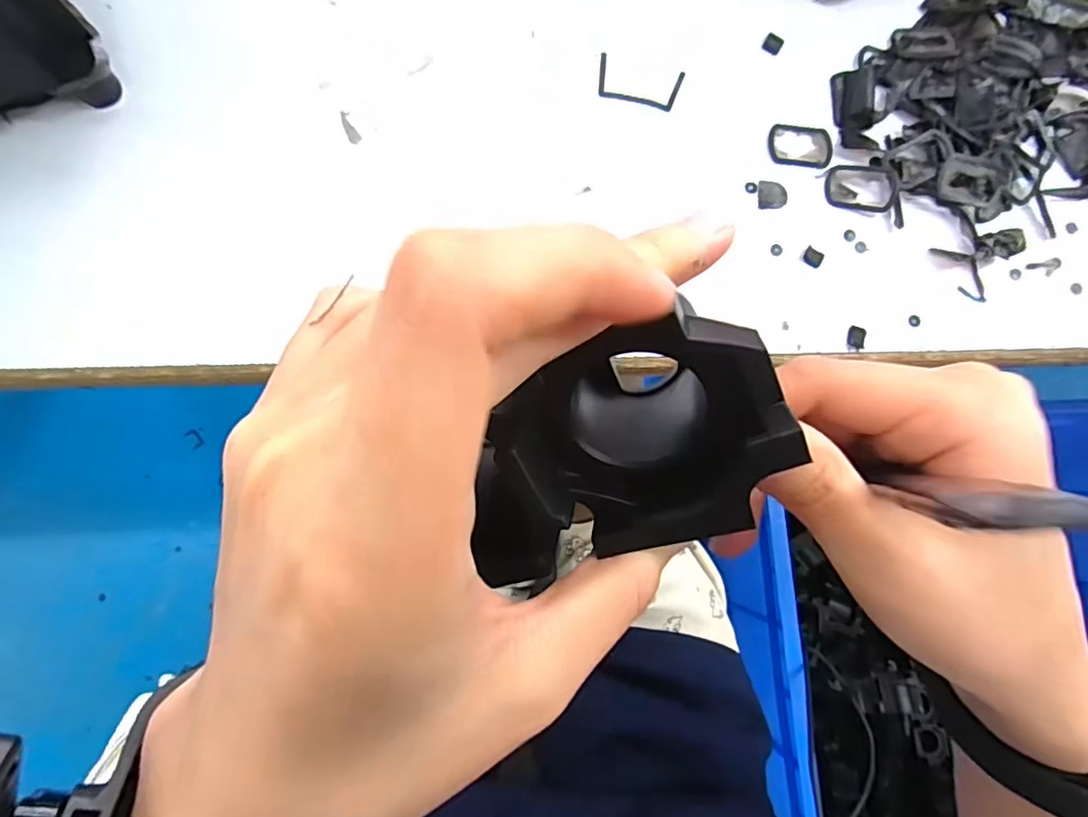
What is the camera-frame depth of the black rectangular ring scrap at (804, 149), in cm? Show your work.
Edge pixels: (767, 143), (833, 150)
True size across the line of sight: about 2.5 cm
Size in pixels = sqrt((833 - 767)^2 + (150 - 143)^2) = 66 px
Focal length: about 560 px
Distance = focal length * true size / size in pixels = 560 * 2.5 / 66 = 21.2 cm
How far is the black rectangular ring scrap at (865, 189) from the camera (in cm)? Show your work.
Edge pixels: (824, 184), (899, 192)
True size across the line of sight: about 2.8 cm
Size in pixels = sqrt((899 - 824)^2 + (192 - 184)^2) = 75 px
Distance = focal length * true size / size in pixels = 560 * 2.8 / 75 = 20.9 cm
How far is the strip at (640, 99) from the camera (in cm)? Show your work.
Edge pixels: (598, 73), (679, 92)
True size across the line of sight: about 3.1 cm
Size in pixels = sqrt((679 - 598)^2 + (92 - 73)^2) = 83 px
Distance = focal length * true size / size in pixels = 560 * 3.1 / 83 = 20.9 cm
